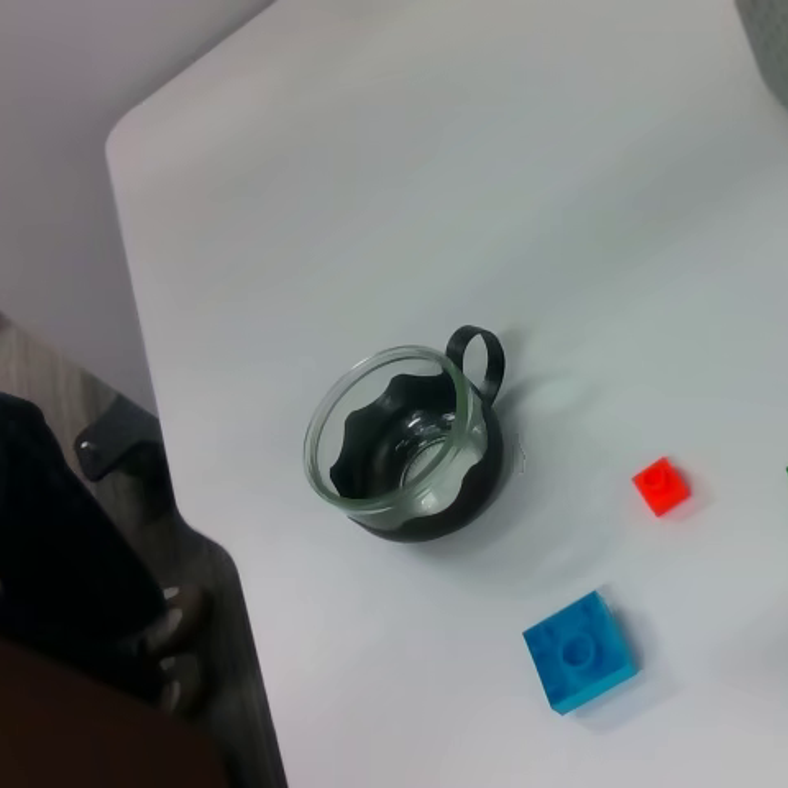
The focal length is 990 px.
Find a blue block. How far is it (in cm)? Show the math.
Location: (581, 655)
Edges: (539, 675), (619, 630)
Apparent size = sqrt((619 - 539)**2 + (675 - 630)**2) = 92 px
Physical size ~ 3.2 cm
Distance = focal length * physical size / apparent size = 990 * 3.2 / 92 = 34.4 cm
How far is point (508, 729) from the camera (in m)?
0.358
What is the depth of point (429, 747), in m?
0.368
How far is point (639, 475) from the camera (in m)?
0.377
